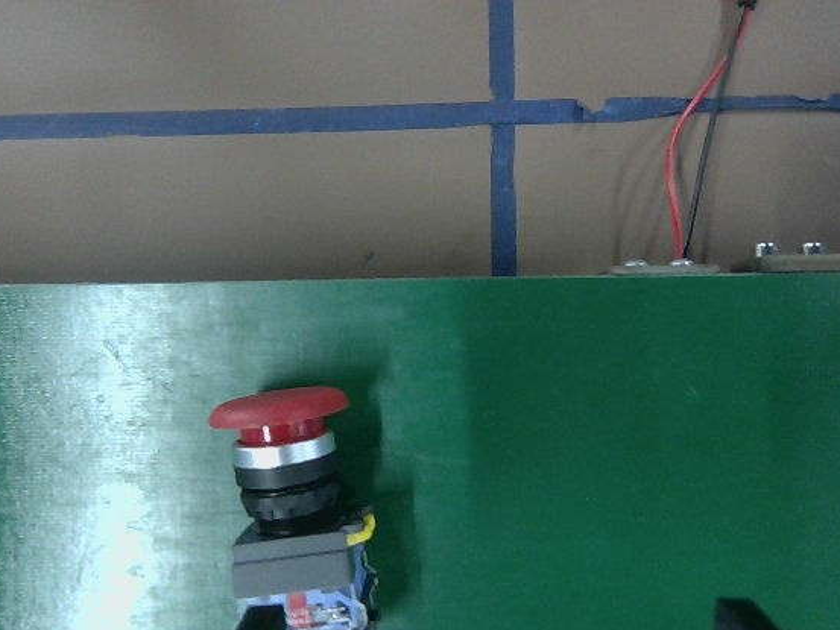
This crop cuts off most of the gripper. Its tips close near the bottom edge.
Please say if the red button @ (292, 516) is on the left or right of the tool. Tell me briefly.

Going by the photo, left.

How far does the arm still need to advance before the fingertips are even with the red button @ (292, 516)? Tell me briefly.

Close to 45 millimeters.

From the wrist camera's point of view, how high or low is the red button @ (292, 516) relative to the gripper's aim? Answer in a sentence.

Go 9 millimeters up.

